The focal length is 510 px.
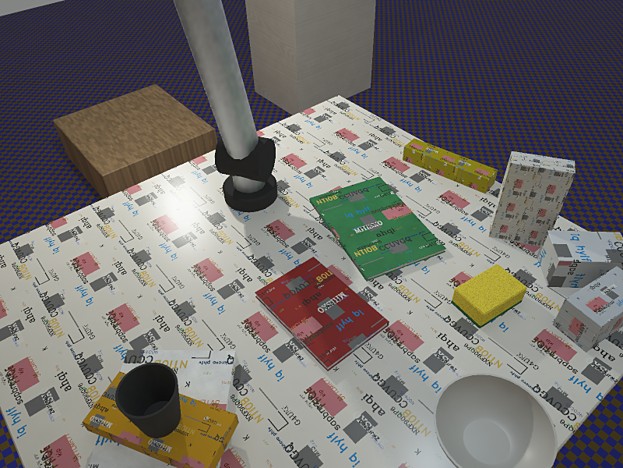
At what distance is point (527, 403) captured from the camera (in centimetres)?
69.0

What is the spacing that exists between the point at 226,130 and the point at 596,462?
136.3 cm

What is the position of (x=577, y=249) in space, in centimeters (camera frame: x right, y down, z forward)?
(44.6, 2.7, 85.3)

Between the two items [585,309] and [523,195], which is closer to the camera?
[585,309]

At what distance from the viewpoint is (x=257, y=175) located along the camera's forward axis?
3.215 ft

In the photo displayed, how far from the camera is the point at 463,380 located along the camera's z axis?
2.321ft

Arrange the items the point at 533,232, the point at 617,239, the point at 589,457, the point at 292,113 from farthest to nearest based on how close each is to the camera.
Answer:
1. the point at 292,113
2. the point at 589,457
3. the point at 533,232
4. the point at 617,239

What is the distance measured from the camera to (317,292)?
87.0 centimetres

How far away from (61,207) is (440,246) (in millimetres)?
1931

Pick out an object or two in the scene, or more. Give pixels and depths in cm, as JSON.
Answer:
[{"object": "book", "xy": [322, 312], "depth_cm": 84.0}, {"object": "cup", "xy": [150, 397], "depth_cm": 68.6}, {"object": "box", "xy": [176, 448], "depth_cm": 65.3}, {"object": "bowl", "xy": [494, 424], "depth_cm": 70.2}]

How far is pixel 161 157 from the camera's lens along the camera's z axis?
7.334 ft

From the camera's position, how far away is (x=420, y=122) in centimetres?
274.9

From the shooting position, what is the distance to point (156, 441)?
2.167ft

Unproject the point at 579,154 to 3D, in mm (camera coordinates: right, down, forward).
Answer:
(1313, -388, 2496)

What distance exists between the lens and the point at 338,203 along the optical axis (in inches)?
41.08

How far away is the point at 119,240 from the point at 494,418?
2.402 feet

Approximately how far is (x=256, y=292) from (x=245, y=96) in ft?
1.12
